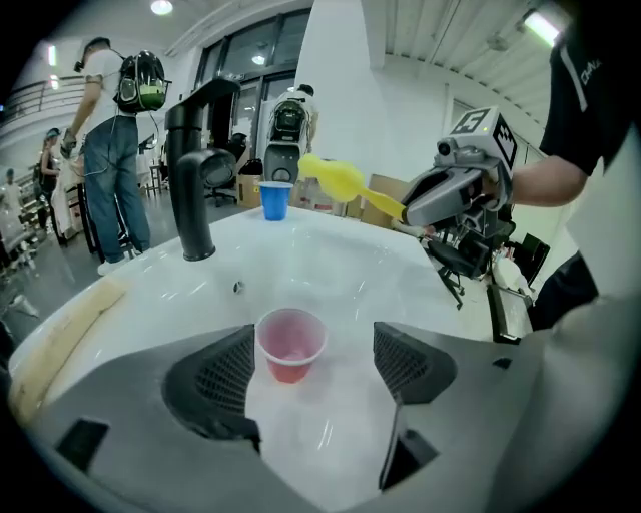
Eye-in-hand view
<question>From the camera's viewpoint, is the spot at pixel (232, 144) closer in than the spot at pixel (423, 214)? Answer yes or no.</question>
<answer>no</answer>
<question>From where this photo was taken, how far away is the spot at pixel (308, 201)? Don't use digits.</question>
<answer>one hundred seventy-six centimetres</answer>
<question>Range to the spot at pixel (443, 240)? Don't use digits.</question>
<answer>one hundred sixty-two centimetres</answer>
